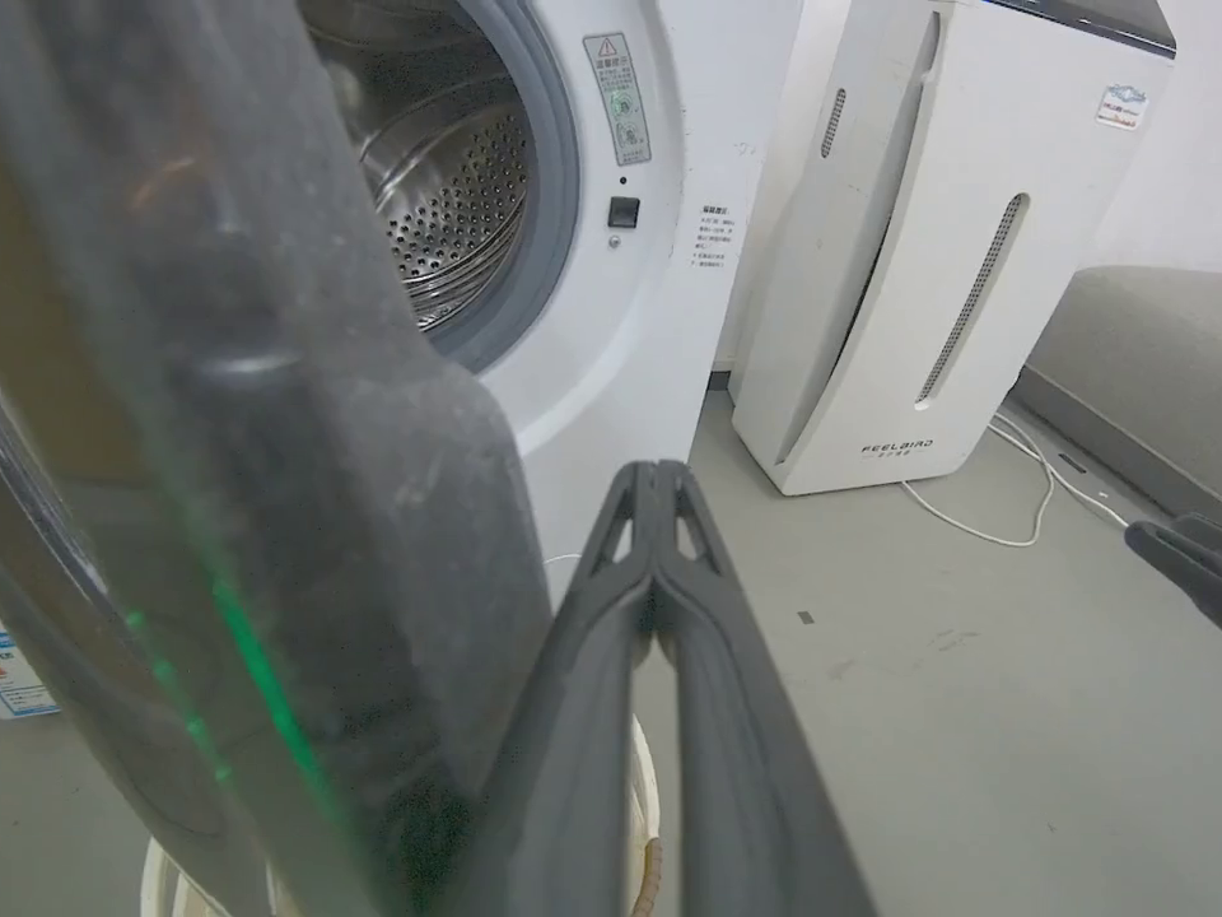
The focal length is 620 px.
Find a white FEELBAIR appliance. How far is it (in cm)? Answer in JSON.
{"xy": [987, 93], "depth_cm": 65.5}
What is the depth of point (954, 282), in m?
0.793
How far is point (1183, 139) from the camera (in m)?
1.175
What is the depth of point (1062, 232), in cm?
79.9
